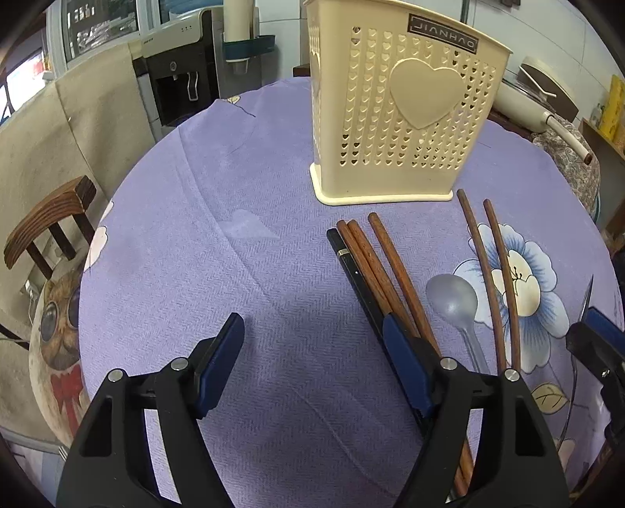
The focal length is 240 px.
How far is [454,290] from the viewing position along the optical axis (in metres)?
0.14

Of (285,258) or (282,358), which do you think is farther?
(285,258)

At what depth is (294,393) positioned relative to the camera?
0.11 m

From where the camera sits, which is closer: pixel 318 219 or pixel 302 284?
pixel 302 284

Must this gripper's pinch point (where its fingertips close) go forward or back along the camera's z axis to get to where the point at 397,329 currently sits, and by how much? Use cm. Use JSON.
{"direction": "back", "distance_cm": 3.2}

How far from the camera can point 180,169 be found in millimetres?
221

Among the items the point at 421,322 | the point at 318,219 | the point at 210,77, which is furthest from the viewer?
the point at 210,77

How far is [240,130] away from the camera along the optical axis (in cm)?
27.0

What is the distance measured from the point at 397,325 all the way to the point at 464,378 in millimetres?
42

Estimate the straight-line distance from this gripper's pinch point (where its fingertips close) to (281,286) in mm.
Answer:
27

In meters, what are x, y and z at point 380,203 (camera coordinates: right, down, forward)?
(0.056, -0.040, 0.190)

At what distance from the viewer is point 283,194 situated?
193 millimetres

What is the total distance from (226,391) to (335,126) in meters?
0.17

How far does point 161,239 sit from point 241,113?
24.4 cm

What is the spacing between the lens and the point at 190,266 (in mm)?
150

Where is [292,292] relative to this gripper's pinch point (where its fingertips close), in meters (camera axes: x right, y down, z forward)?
(-0.012, -0.011, 0.011)

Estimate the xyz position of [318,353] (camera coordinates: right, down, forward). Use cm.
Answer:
(0.3, 5.3, 12.0)

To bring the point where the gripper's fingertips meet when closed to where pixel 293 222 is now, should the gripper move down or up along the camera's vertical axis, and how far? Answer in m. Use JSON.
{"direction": "up", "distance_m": 0.056}

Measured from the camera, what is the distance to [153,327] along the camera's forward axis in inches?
4.82

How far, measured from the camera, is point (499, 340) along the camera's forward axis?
4.55 inches

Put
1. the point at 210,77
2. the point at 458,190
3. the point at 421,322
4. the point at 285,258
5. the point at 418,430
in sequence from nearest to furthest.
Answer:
the point at 418,430 < the point at 421,322 < the point at 285,258 < the point at 458,190 < the point at 210,77

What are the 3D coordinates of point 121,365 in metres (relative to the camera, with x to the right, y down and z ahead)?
(-0.122, 0.072, 0.104)

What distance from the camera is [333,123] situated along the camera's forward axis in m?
0.13

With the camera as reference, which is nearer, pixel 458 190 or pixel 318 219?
pixel 318 219

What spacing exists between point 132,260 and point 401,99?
224mm

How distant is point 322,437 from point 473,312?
0.398ft

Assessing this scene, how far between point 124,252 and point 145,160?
160 millimetres
